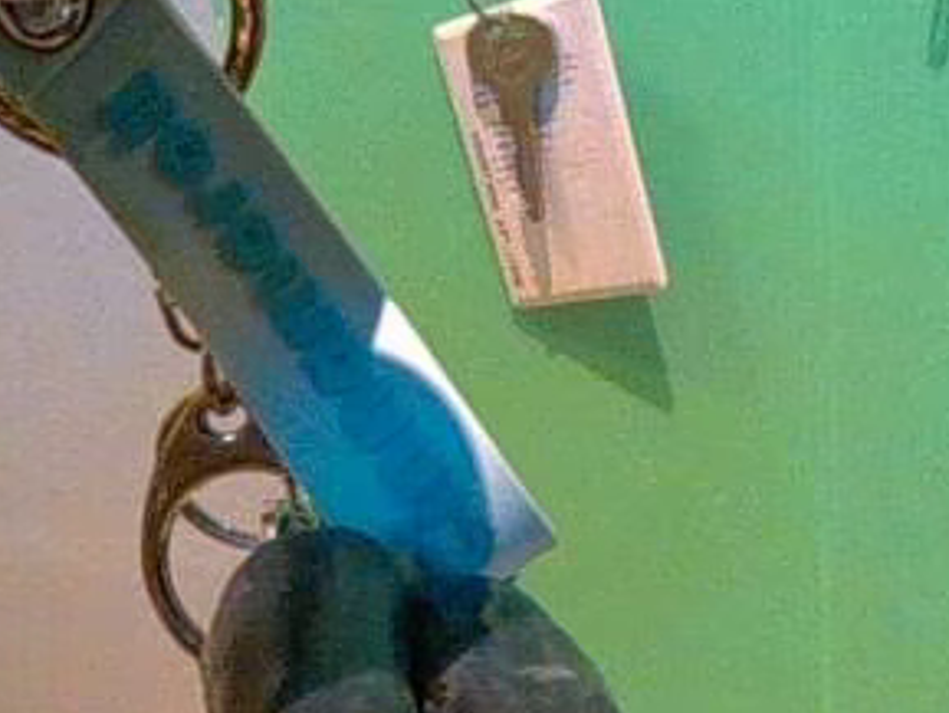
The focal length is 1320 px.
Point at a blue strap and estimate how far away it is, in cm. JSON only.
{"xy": [241, 244], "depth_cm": 10.6}
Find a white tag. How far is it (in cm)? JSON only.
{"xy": [550, 129], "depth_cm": 33.4}
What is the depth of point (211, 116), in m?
0.105
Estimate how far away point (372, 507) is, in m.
0.103
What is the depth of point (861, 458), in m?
0.344
